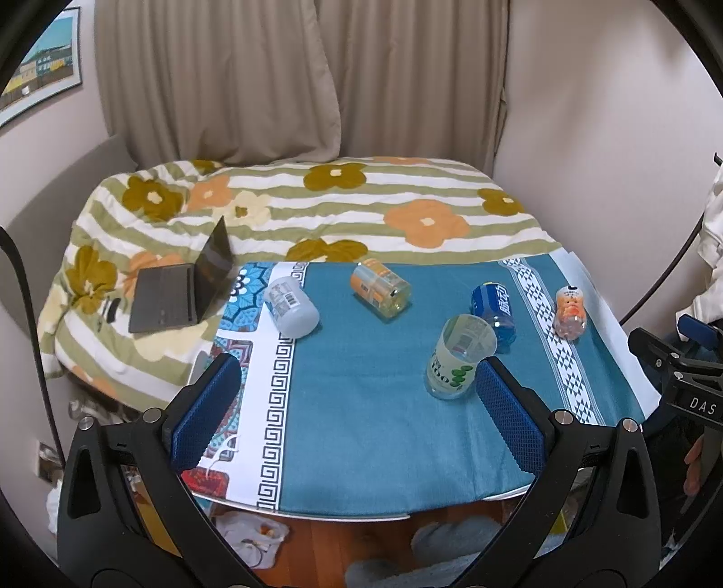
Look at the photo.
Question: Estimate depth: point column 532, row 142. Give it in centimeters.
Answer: 101.7 centimeters

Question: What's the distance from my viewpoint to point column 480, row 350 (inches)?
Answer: 10.4 inches

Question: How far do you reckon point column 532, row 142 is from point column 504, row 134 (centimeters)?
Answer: 24.5 centimeters

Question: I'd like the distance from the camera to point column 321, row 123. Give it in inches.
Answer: 45.7 inches

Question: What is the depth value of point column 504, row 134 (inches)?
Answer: 48.0 inches

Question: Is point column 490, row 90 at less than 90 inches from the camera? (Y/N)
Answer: Y

